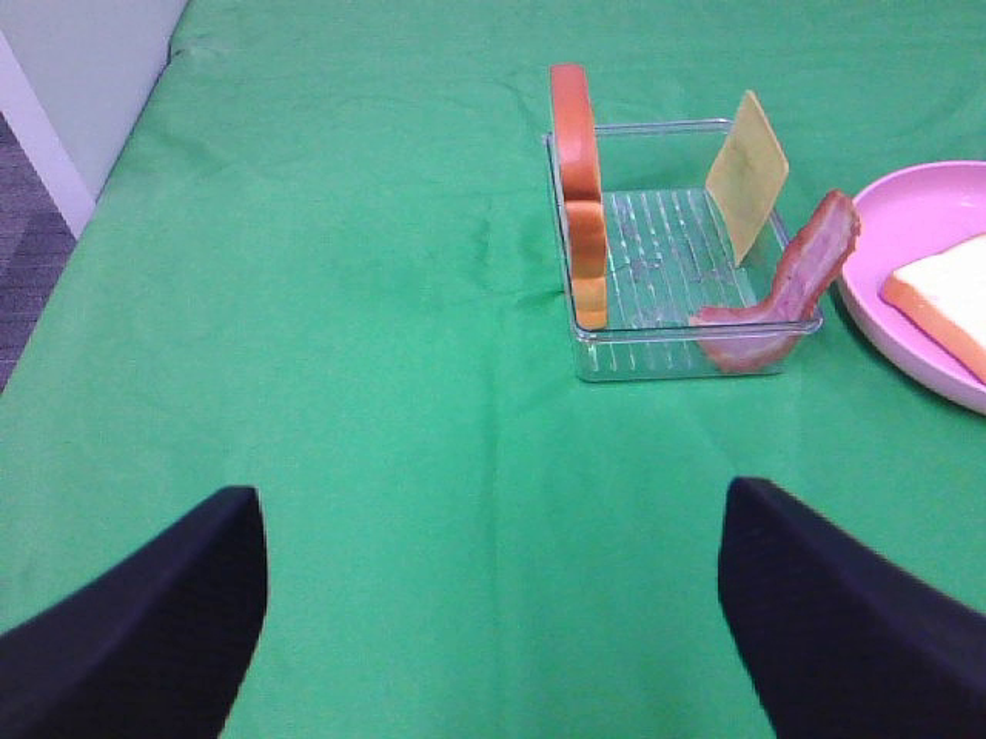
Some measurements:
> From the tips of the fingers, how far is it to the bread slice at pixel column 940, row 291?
0.420 meters
